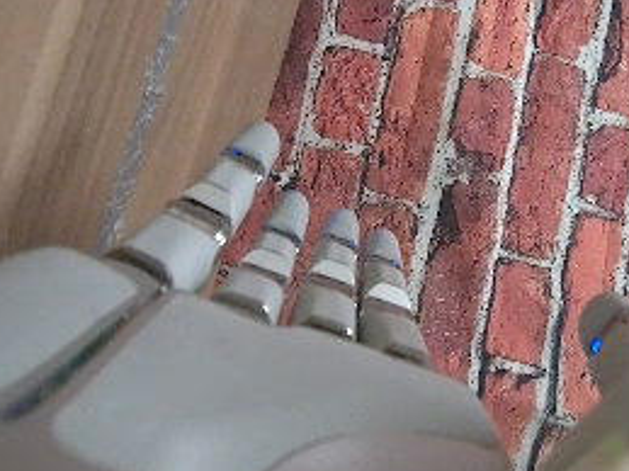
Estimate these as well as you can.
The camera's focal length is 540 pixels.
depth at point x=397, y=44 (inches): 20.3
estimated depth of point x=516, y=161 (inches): 20.0
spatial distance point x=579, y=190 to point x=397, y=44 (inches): 9.0
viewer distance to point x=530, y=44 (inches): 20.1
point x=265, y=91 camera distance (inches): 19.2
